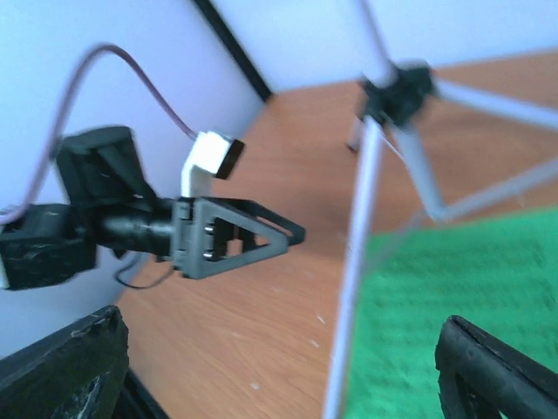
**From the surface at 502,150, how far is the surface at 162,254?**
approximately 16.7 in

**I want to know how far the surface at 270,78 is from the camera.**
approximately 36.4 in

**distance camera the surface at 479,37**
approximately 21.4 in

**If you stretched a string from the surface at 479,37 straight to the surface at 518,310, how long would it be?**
approximately 17.5 in

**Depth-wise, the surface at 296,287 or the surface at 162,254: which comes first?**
the surface at 162,254

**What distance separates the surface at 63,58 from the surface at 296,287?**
approximately 24.5 in

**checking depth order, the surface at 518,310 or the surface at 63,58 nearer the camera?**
the surface at 518,310

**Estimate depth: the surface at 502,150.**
approximately 16.9 in

